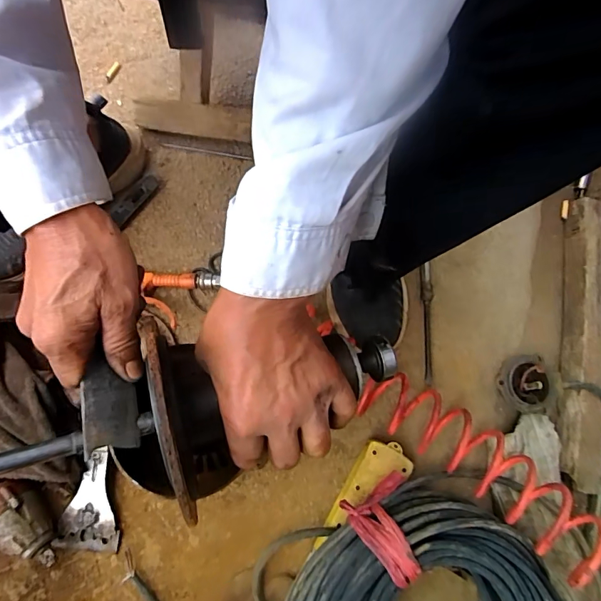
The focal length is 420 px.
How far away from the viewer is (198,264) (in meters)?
0.56

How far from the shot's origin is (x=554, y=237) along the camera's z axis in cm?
59.2

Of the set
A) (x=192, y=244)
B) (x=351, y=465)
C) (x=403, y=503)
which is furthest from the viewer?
(x=192, y=244)

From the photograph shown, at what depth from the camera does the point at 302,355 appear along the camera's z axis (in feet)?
0.90

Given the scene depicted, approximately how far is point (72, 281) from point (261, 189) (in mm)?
129

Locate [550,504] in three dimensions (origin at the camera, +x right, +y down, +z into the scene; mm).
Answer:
(298, 243, 494)

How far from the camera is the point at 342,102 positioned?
0.668 ft

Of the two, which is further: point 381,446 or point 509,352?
point 509,352

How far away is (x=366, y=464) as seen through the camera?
0.48m

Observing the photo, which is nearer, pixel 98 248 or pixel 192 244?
pixel 98 248

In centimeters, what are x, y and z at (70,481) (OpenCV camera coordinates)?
(-25.1, 19.8, 45.6)

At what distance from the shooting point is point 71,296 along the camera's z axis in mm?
255

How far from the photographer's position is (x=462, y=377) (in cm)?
52.7

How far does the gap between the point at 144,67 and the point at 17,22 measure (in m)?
0.46

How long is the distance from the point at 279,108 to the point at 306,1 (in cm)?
4.7

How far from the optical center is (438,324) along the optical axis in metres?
0.55

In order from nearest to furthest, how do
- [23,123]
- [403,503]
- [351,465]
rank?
[23,123]
[403,503]
[351,465]

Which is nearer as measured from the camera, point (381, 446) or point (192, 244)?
point (381, 446)

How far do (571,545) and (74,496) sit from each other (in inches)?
22.84

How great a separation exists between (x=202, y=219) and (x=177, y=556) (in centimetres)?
41.9

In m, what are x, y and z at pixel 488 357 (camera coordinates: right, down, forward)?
(0.243, 0.074, 0.537)

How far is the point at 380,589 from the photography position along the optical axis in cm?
38.5

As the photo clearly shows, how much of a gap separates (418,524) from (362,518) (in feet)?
0.18
